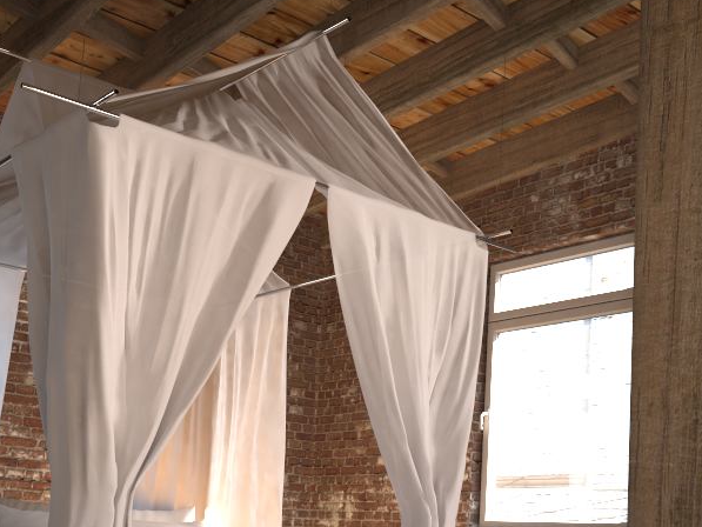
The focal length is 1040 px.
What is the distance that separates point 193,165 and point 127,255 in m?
0.39

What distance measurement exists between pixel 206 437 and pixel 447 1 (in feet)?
9.02

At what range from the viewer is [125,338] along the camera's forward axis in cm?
342

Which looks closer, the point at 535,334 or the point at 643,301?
the point at 643,301

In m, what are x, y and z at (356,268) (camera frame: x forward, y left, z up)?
(3.98, -0.02, -0.02)

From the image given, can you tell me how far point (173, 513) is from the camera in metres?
5.74

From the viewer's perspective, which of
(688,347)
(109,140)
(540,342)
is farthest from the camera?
(540,342)

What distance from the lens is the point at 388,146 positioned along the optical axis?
14.2 feet

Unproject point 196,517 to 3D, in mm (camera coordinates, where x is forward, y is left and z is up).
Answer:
(5927, 889, -1459)

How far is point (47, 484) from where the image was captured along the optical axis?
6.67 metres

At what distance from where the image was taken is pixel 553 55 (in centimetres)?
595

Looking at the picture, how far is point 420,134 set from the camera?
6.77m

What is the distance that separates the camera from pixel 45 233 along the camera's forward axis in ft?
12.0

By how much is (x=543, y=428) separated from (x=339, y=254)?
289 centimetres

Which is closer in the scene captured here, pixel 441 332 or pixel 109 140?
pixel 109 140

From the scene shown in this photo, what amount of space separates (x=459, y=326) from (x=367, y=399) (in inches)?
21.1

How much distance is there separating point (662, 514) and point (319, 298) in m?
5.95

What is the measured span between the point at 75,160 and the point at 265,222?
661 mm

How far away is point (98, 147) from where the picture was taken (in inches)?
133

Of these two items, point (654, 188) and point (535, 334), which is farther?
point (535, 334)

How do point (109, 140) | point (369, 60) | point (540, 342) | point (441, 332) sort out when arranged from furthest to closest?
point (540, 342) > point (369, 60) > point (441, 332) > point (109, 140)

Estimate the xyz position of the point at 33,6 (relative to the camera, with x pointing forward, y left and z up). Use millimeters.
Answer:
(5618, 1604, 1277)

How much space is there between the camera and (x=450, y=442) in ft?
13.6
